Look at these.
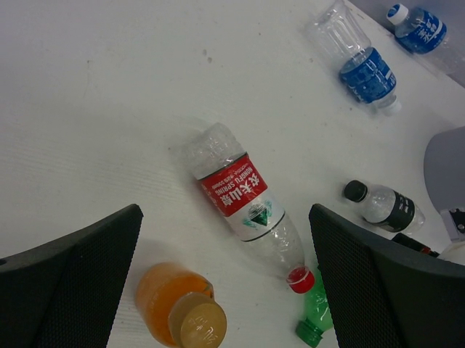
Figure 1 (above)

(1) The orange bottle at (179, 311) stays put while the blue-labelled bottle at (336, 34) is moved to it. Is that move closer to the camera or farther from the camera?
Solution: closer
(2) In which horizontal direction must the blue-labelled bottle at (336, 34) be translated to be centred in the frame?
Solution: left
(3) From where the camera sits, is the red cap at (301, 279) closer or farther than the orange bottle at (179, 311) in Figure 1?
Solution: farther
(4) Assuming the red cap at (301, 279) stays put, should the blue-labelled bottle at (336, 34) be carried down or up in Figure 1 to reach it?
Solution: down
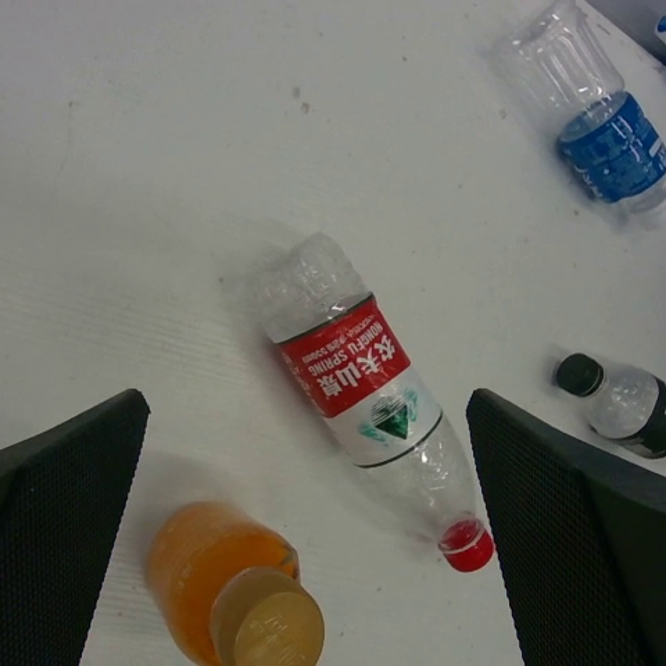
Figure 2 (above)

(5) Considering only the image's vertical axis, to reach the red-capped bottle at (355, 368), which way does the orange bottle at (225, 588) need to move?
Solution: up
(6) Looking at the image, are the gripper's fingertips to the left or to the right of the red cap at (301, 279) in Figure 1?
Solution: left
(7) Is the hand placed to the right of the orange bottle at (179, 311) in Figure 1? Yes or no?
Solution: yes
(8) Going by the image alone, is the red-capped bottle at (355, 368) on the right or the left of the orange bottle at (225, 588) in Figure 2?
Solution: right
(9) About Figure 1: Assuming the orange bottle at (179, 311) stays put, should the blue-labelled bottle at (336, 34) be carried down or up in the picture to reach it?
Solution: down
